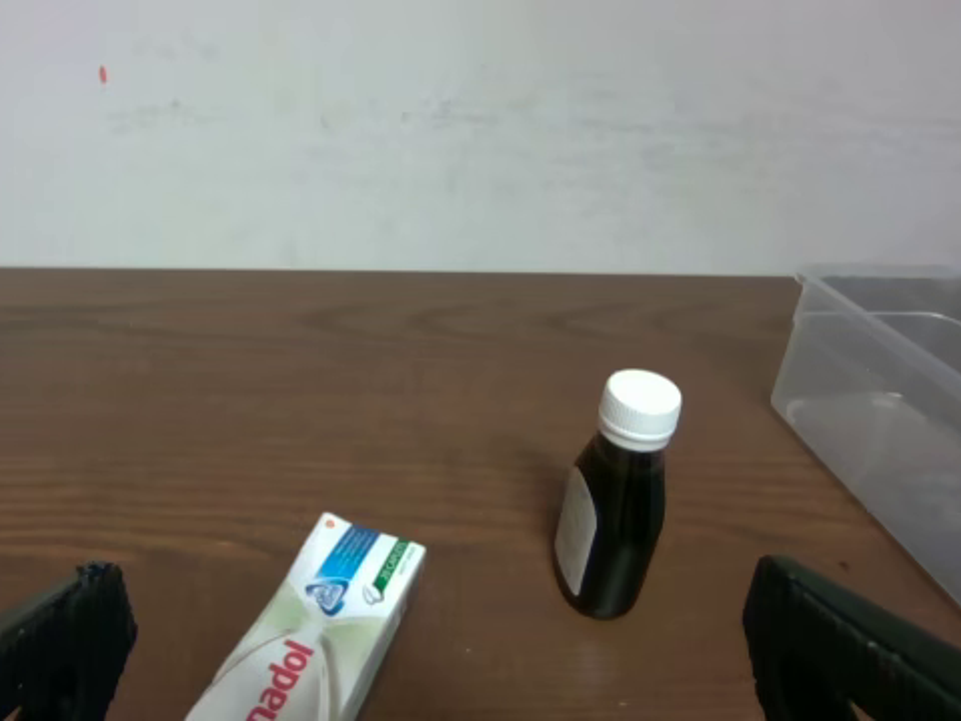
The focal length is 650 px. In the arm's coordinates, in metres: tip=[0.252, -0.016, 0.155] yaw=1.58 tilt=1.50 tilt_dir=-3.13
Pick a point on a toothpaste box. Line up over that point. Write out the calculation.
Toothpaste box: at (295, 673)
Where the gripper would land: below the image
Gap right in the image ≈ -0.036 m
Gap up in the image ≈ 0.079 m
Image right, in the arm's axes = (cos(yaw), sin(yaw)) = (cos(1.58), sin(1.58)) = (-0.009, 1.000)
Image up, in the arm's axes = (-sin(yaw), cos(yaw)) = (-1.000, -0.009)
Move = gap right · image right + gap up · image up = -0.036 · (-0.009, 1.000) + 0.079 · (-1.000, -0.009) = (-0.079, -0.037) m
Goal = tip + move = (0.252, -0.016) + (-0.079, -0.037) = (0.173, -0.053) m
Length of the move = √((-0.079)² + (-0.037)²) = 0.087 m
Already lined up (within 0.02 m)? 0.087 ≥ 0.02, so no
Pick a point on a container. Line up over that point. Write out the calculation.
Container: at (913, 399)
Where the gripper would land: below the image
Gap right in the image ≈ 0.251 m
Gap up in the image ≈ 0.206 m
Image right, in the arm's axes = (cos(yaw), sin(yaw)) = (cos(1.58), sin(1.58)) = (-0.009, 1.000)
Image up, in the arm's axes = (-sin(yaw), cos(yaw)) = (-1.000, -0.009)
Move = gap right · image right + gap up · image up = 0.251 · (-0.009, 1.000) + 0.206 · (-1.000, -0.009) = (-0.208, 0.249) m
Goal = tip + move = (0.252, -0.016) + (-0.208, 0.249) = (0.044, 0.233) m
Length of the move = √((-0.208)² + 0.249²) = 0.324 m
Already lined up (within 0.02 m)? 0.324 ≥ 0.02, so no
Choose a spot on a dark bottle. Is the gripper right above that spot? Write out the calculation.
Dark bottle: at (611, 509)
Where the gripper would land: below the image
Gap right in the image ≈ 0.084 m
Gap up in the image ≈ 0.135 m
Image right, in the arm's axes = (cos(yaw), sin(yaw)) = (cos(1.58), sin(1.58)) = (-0.009, 1.000)
Image up, in the arm's axes = (-sin(yaw), cos(yaw)) = (-1.000, -0.009)
Move = gap right · image right + gap up · image up = 0.084 · (-0.009, 1.000) + 0.135 · (-1.000, -0.009) = (-0.136, 0.083) m
Goal = tip + move = (0.252, -0.016) + (-0.136, 0.083) = (0.116, 0.067) m
Length of the move = √((-0.136)² + 0.083²) = 0.159 m
Lined up (within 0.02 m)? 0.159 ≥ 0.02, so no
